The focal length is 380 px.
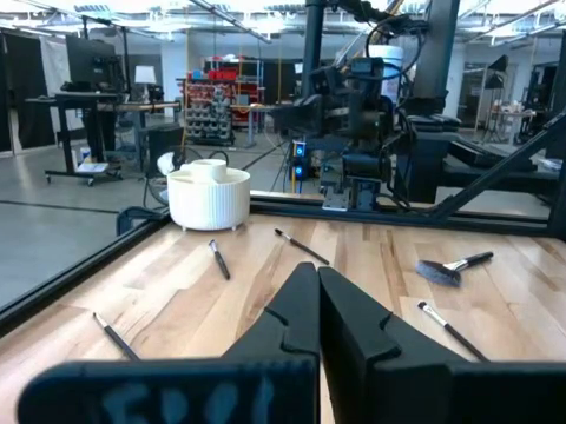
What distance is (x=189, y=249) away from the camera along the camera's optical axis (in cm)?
50.2

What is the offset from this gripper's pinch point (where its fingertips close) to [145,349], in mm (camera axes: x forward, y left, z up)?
(221, 131, -100)

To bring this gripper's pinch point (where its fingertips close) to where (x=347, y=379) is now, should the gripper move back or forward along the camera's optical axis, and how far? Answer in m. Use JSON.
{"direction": "back", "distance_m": 0.036}

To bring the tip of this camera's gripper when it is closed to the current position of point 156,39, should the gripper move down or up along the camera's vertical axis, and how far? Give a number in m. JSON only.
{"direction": "up", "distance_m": 1.775}

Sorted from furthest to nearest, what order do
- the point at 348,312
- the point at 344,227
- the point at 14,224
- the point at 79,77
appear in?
the point at 79,77, the point at 14,224, the point at 344,227, the point at 348,312

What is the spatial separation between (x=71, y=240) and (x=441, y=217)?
2.333 m

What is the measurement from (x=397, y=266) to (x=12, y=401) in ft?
1.300

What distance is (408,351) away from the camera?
0.061 metres

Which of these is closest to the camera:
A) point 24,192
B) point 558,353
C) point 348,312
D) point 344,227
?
point 348,312

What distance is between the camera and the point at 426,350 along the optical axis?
61mm

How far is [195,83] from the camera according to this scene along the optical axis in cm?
383.3

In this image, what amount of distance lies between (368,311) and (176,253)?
0.444 metres

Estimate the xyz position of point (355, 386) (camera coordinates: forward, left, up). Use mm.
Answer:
(68, -13, -32)

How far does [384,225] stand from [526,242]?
197 millimetres

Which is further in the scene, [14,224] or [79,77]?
[79,77]

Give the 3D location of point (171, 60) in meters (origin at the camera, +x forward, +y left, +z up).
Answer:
(3.926, 1.143, 1.555)

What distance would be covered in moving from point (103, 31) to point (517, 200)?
428.1 centimetres

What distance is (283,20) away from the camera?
3725mm

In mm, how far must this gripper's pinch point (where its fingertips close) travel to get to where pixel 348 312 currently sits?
34

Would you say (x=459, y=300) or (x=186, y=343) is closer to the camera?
(x=186, y=343)

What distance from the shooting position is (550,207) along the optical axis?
648 mm

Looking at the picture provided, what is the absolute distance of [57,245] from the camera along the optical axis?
2.271m

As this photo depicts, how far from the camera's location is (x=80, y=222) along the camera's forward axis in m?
2.594

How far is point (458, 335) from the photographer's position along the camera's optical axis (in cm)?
34.8

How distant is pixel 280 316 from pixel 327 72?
21.44 inches

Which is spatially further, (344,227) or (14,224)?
(14,224)

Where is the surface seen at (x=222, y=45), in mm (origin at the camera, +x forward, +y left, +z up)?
(3892, 617, 1697)
